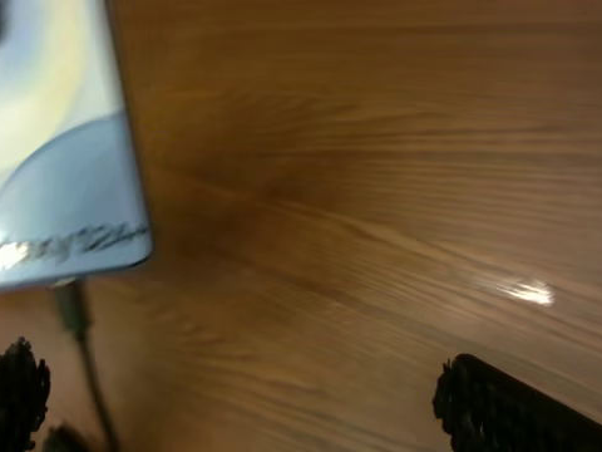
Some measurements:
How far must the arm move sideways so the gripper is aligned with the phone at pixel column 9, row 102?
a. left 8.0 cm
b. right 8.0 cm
a. left 8.0 cm
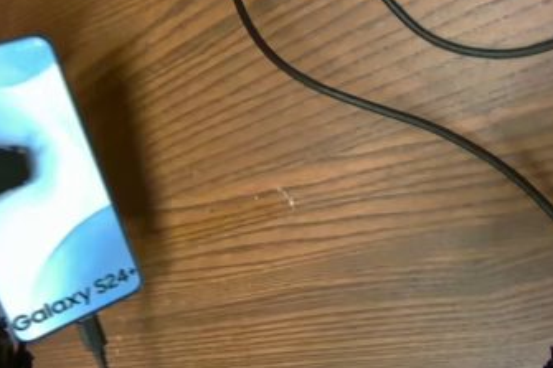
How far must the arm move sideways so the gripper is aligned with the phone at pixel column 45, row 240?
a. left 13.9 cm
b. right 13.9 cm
a. left 13.9 cm
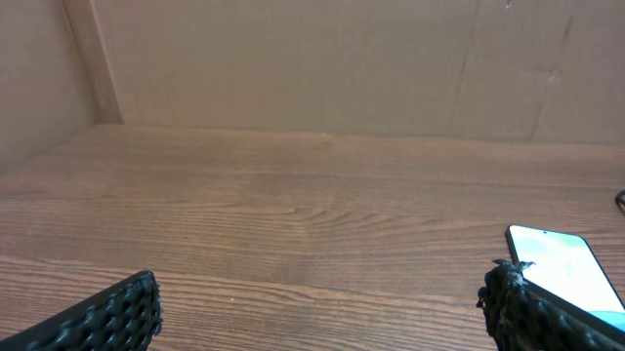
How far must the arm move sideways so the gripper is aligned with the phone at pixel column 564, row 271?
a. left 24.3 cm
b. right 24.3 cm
b. right 24.3 cm
